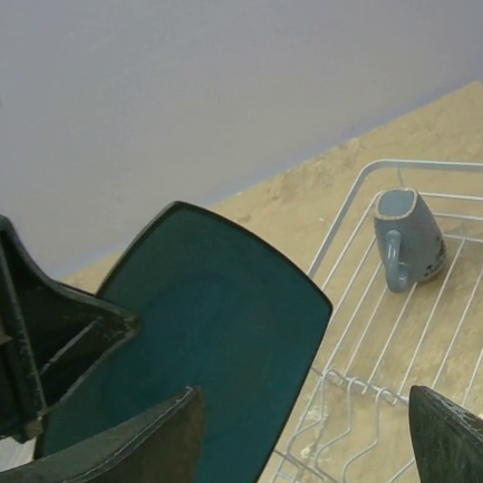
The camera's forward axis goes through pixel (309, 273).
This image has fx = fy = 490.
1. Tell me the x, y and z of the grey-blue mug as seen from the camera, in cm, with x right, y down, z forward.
(10.0, -2.9, 47.8)
